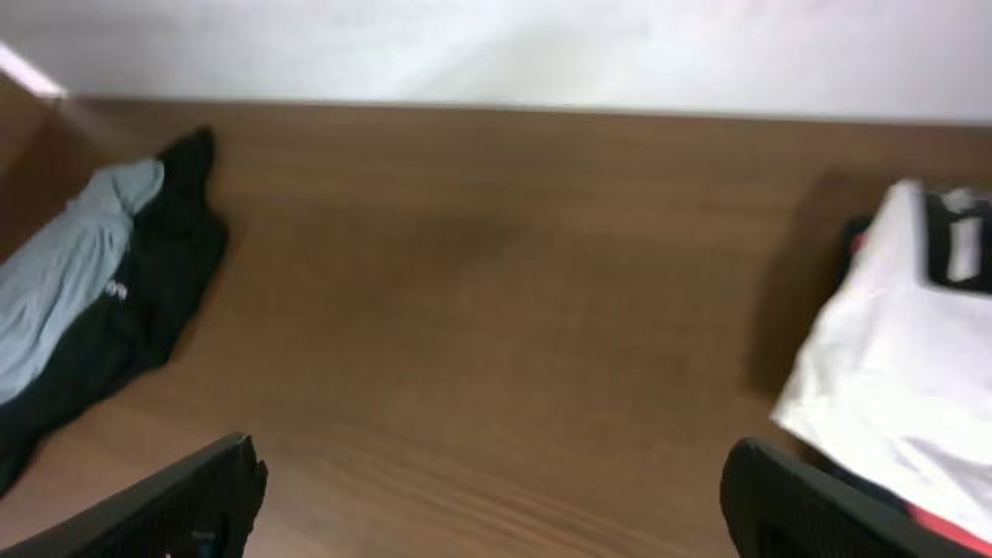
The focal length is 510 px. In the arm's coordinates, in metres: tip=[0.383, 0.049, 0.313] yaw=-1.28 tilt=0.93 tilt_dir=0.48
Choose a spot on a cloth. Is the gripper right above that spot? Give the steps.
Cloth: at (887, 396)
Where the gripper would land: (598, 520)
Error right in the picture ≈ 0.181 m
Error up in the picture ≈ 0.064 m
Picture right, in the arm's axes = (cos(yaw), sin(yaw)) = (cos(-1.28), sin(-1.28)) = (0.287, -0.958)
Picture up, in the arm's axes = (-sin(yaw), cos(yaw)) = (0.958, 0.287)
Move = error right * picture right + error up * picture up = 0.181 * (0.287, -0.958) + 0.064 * (0.958, 0.287) = (0.113, -0.155) m
Target = tip + move = (0.383, 0.049) + (0.113, -0.155) = (0.496, -0.106) m
Distance to move = sqrt(0.113^2 + (-0.155)^2) = 0.192 m
Lined up (within 0.02 m)? 0.192 >= 0.02, so no
